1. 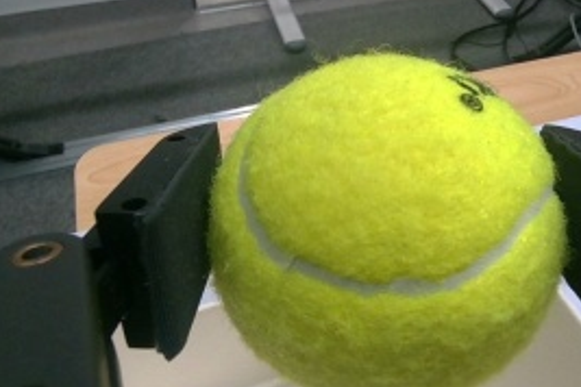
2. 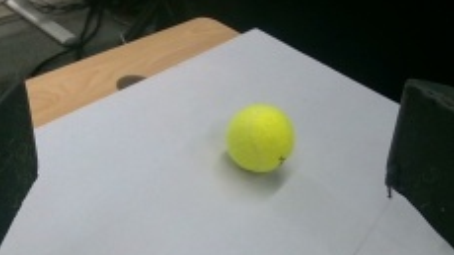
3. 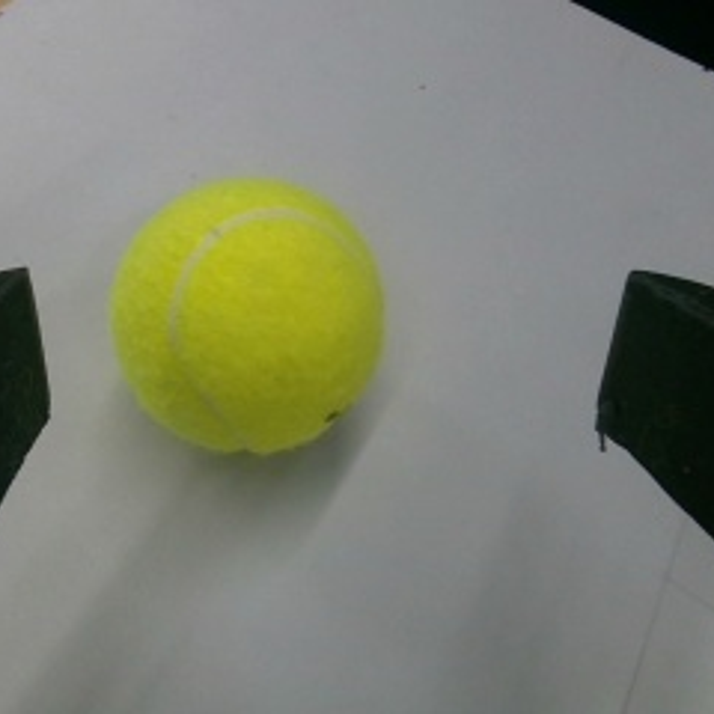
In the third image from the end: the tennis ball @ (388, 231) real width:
5 cm.
